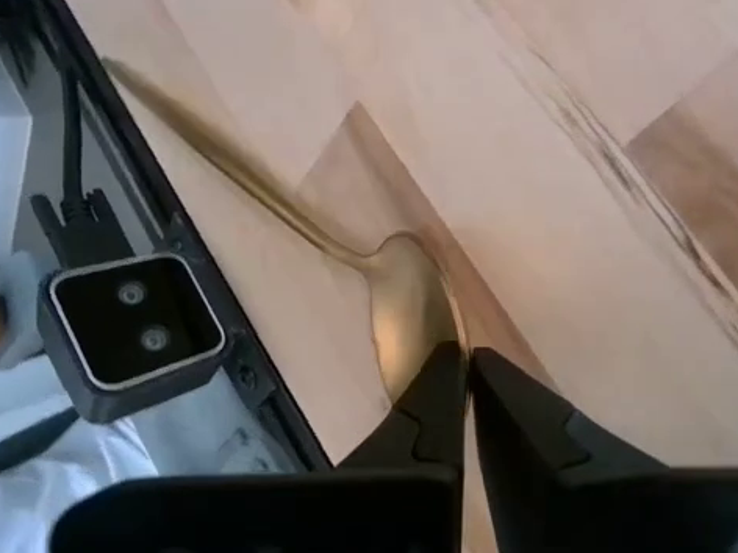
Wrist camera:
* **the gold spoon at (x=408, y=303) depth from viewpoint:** 13 centimeters
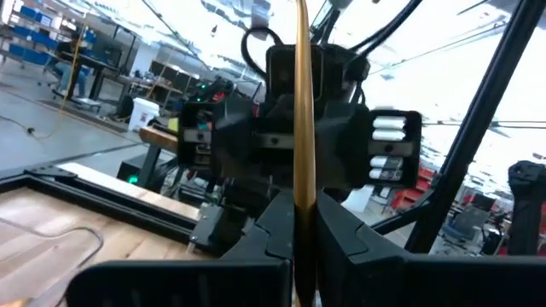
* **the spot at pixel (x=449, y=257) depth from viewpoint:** 4 centimeters
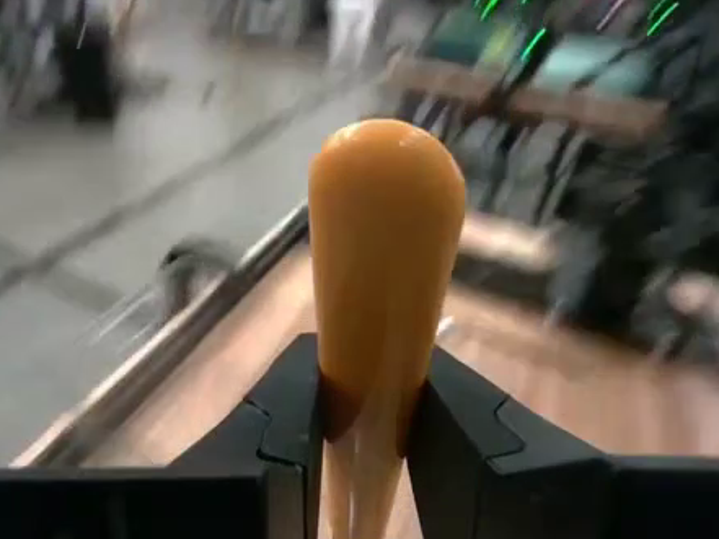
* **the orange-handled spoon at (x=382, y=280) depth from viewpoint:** 7 centimeters
